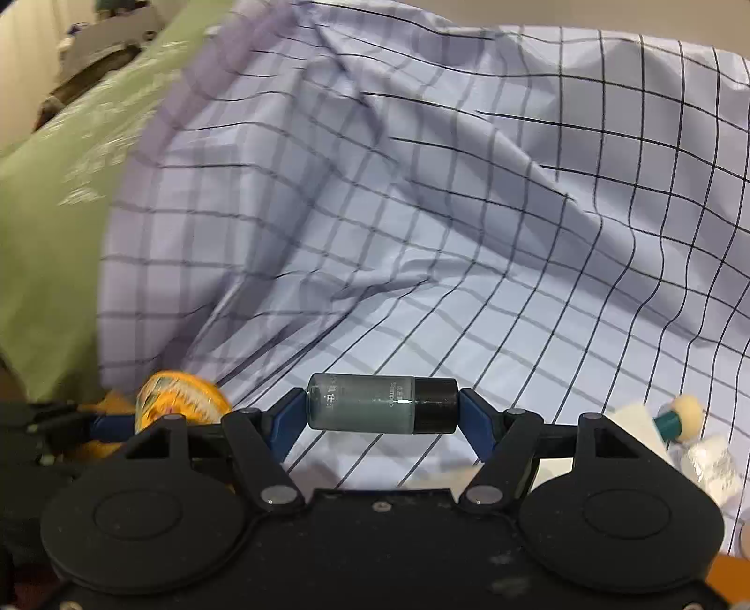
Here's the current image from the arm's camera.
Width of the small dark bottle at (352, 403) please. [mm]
About 21 mm
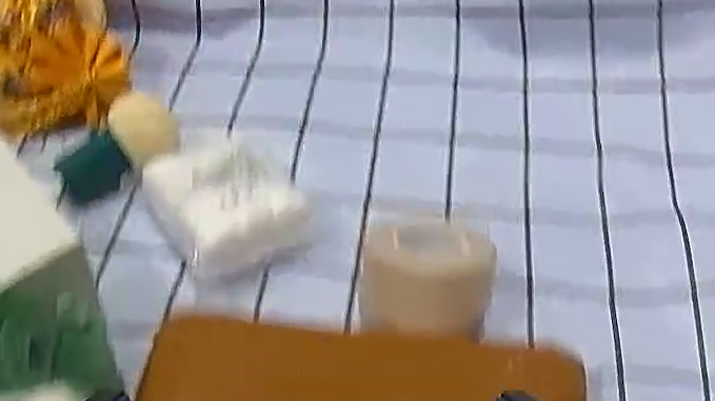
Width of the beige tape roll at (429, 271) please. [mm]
About 48 mm
